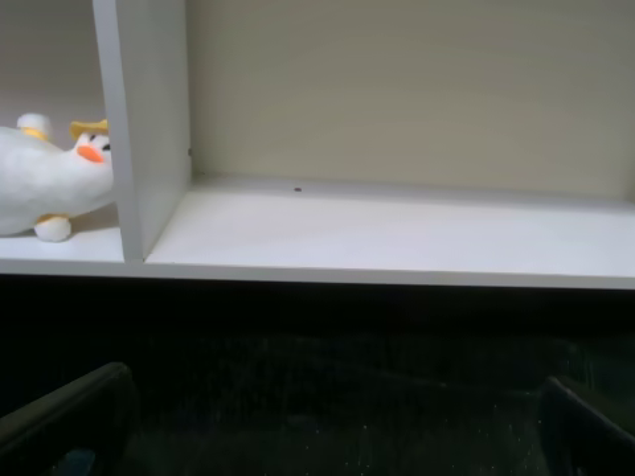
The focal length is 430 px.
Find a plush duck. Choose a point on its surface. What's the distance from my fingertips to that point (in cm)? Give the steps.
Where the fingertips would meet: pixel (343, 375), depth ~ 9.9 cm
Plush duck: pixel (21, 184), depth ~ 28.7 cm
Forward = object depth - fingertip depth = 28.7 - 9.9 = 18.8 cm
Right of the fingertips ~ -21.4 cm
Down from the fingertips ~ -6.9 cm
Distance = sqrt(forward**2 + right**2 + down**2) = sqrt(18.8**2 + (-21.4)**2 + (-6.9)**2) = 29.3 cm
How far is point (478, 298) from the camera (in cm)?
47.4
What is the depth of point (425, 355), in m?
0.38
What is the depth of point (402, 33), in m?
0.43
